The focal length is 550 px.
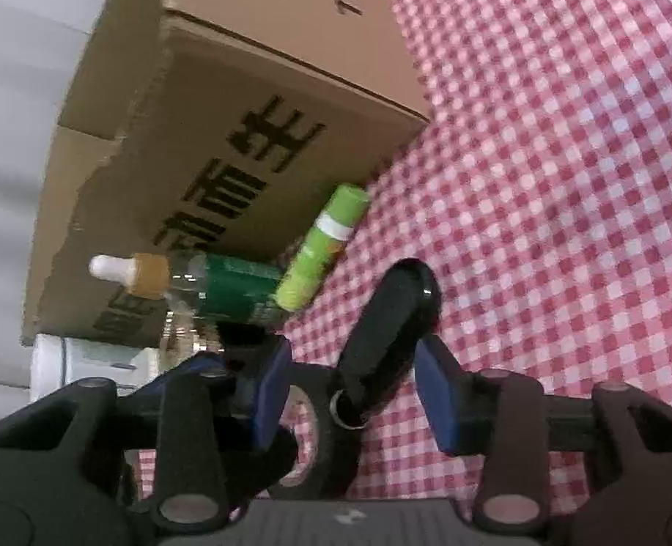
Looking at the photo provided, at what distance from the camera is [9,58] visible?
1.26 meters

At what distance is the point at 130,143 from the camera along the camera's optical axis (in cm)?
19.4

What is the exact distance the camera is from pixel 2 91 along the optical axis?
1.24 m

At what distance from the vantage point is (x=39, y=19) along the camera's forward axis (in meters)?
1.34

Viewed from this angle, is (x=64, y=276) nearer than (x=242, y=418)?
No

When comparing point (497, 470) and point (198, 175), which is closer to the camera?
point (497, 470)

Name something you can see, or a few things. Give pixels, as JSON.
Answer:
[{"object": "black key fob", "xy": [390, 341]}]

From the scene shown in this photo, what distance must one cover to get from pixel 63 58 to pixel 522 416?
5.458 ft

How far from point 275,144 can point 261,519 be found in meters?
0.17

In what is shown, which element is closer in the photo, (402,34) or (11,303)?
(402,34)

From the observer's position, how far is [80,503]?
5.7 cm

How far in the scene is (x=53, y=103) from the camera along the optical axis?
4.361ft

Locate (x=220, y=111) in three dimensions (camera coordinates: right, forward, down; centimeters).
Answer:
(-4.2, 19.0, -5.8)

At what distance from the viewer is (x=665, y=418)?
0.239 feet

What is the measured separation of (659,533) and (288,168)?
200 mm

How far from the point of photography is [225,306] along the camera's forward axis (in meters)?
0.26

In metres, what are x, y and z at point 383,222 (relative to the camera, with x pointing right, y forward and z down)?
(0.020, 0.229, -0.021)

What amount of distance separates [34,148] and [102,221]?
4.238 feet
